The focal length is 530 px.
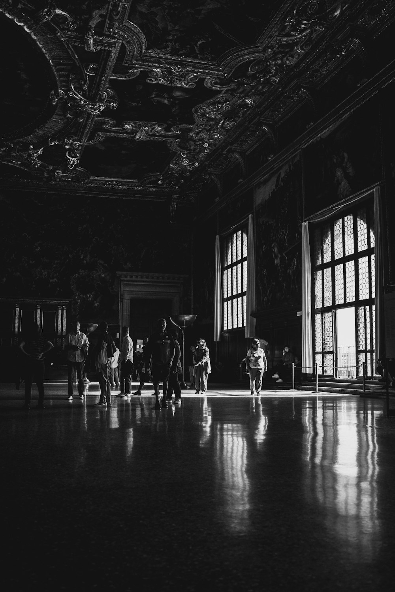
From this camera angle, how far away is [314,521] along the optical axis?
116 inches

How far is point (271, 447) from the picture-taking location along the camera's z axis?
548cm

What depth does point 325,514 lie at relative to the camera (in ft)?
10.2

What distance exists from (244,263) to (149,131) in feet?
21.4

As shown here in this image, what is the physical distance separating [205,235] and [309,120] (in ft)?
35.2

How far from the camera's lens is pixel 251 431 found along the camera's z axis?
22.1ft

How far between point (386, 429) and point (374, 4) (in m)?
9.95

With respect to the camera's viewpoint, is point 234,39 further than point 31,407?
Yes

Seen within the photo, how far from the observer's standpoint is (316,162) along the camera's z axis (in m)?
16.1

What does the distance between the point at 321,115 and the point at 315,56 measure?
1720 millimetres

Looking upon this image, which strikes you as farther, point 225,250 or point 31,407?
point 225,250

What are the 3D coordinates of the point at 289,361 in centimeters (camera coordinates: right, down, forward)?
(300, 214, 1739)

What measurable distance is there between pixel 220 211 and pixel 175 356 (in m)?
14.5

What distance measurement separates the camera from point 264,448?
17.6 feet

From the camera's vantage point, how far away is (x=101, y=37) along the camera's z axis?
548 inches

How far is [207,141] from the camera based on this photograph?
69.5 ft

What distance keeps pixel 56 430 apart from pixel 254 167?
16.1 metres

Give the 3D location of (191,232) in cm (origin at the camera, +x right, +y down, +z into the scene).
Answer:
(-30, -335, 2791)

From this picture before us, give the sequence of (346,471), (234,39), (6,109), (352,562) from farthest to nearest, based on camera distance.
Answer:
(6,109)
(234,39)
(346,471)
(352,562)

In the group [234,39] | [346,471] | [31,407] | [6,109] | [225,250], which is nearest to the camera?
[346,471]

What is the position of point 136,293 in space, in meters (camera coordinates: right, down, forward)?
(-3.09, -0.13, 26.75)

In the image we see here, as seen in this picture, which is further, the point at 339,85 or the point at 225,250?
the point at 225,250

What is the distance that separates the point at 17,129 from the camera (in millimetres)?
19859
